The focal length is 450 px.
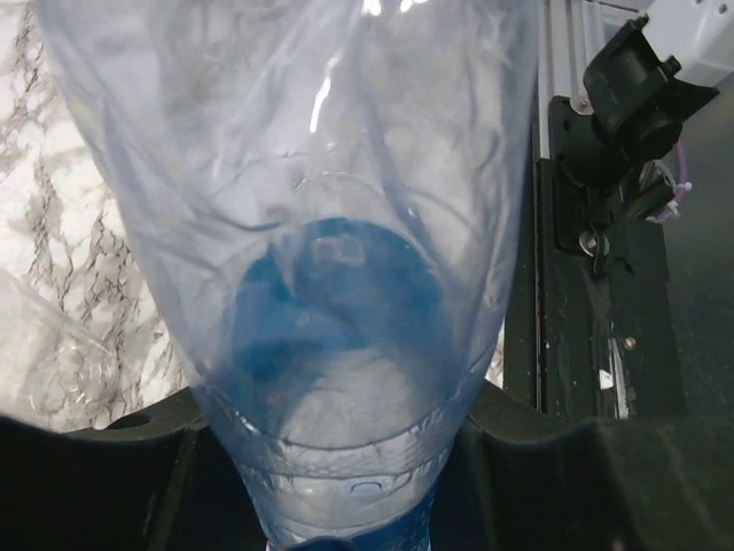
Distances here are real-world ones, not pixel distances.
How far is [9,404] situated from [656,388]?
498mm

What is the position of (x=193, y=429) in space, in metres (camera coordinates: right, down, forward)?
(-0.028, 0.023, 0.070)

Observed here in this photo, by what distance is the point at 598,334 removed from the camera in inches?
15.56

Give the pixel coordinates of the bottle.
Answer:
(334, 230)

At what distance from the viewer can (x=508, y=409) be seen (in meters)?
0.08

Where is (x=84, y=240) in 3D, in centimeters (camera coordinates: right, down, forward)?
(-23.5, -3.3, 36.5)

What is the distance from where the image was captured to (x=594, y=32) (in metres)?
0.57

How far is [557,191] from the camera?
1.471 feet

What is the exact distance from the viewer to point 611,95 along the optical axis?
0.36 m

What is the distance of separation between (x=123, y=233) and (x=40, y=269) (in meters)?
0.07

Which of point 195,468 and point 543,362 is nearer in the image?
point 195,468

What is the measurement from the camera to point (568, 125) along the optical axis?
488mm

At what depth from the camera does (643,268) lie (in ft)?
1.40

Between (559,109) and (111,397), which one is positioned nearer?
(111,397)

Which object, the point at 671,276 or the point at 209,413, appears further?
the point at 671,276

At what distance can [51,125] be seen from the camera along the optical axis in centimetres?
40.6

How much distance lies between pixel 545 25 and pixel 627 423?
0.66m

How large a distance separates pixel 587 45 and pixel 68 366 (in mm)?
654
